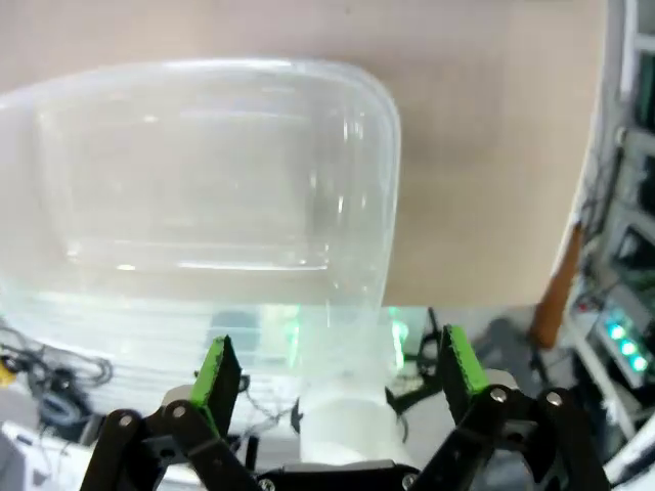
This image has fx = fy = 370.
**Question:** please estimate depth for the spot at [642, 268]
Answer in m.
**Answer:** 0.992

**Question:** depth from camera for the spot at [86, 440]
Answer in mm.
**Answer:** 686

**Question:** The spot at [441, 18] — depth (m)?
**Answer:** 0.223

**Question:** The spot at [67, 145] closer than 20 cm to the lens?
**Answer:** no

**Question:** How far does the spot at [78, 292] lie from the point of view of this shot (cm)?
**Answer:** 34.7

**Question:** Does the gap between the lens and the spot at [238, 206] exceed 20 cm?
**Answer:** yes

